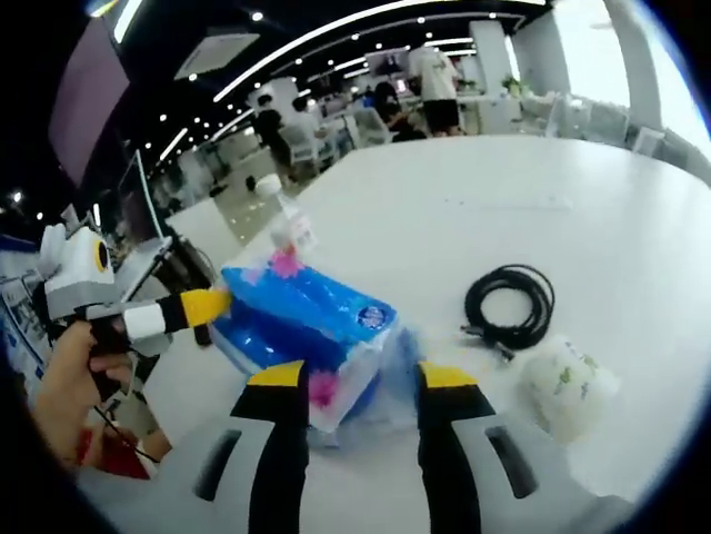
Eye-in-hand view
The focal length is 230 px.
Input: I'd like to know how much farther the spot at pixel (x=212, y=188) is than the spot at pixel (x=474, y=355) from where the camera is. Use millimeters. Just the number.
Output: 4018
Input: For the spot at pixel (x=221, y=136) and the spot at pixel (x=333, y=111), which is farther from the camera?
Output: spot at pixel (x=221, y=136)
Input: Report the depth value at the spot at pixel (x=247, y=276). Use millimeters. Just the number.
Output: 171
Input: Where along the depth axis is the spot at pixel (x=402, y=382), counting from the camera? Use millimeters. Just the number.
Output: 195
